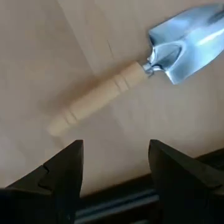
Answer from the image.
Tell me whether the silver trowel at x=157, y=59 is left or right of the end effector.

right

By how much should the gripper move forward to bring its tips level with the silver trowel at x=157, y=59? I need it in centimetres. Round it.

7 centimetres

